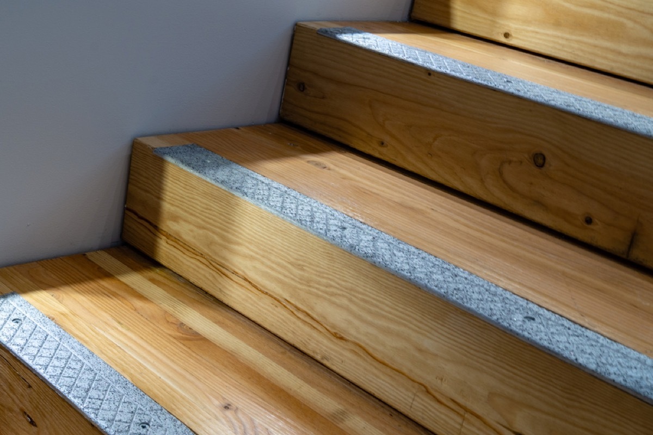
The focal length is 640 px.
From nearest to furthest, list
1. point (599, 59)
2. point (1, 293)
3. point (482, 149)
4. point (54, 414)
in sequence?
point (54, 414) < point (1, 293) < point (482, 149) < point (599, 59)

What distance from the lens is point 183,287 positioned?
3.37 ft

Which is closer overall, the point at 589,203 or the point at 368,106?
the point at 589,203

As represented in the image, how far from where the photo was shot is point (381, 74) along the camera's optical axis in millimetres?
1169

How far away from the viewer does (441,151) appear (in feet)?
3.69

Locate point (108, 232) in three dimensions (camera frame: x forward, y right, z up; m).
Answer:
(1.11, -0.37, -0.03)

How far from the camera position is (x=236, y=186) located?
0.96 meters

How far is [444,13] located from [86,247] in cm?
97

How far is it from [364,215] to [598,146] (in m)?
0.37

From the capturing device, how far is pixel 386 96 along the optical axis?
117 cm

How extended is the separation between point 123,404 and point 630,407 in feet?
1.83

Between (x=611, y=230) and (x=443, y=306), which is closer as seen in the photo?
(x=443, y=306)

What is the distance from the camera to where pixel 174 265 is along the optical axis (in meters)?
1.06

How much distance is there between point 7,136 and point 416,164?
66cm

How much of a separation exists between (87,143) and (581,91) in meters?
0.83

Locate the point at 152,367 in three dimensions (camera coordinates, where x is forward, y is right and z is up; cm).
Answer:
(82, -22, -19)

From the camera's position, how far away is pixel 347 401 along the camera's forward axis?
2.74 ft

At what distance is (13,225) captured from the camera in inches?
37.7

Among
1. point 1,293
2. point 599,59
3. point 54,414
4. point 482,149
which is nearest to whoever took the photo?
point 54,414

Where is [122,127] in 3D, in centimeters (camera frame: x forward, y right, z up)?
(105, -33, 15)

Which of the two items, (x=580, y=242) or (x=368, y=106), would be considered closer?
(x=580, y=242)

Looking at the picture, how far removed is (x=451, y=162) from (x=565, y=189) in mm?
196

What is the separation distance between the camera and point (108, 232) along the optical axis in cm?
111
